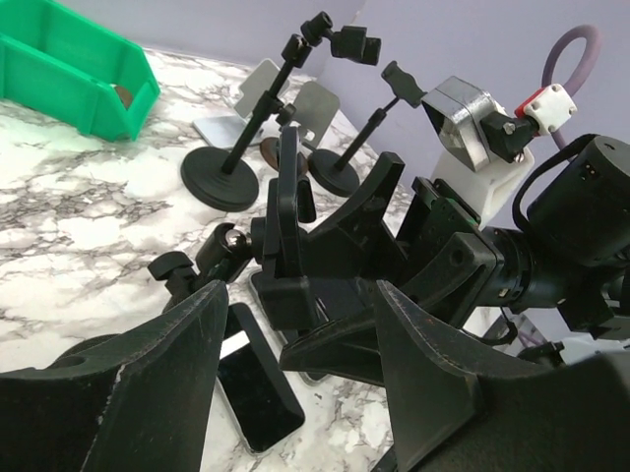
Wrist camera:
| depth of the spot at (203,397) | 4.5 in |
| depth of the spot at (455,242) | 7.4 in |
| depth of the spot at (104,413) | 2.5 in |
| depth of the spot at (58,370) | 2.6 in |
| depth of the spot at (250,66) | 32.3 in |
| depth of the spot at (232,347) | 15.5 in |
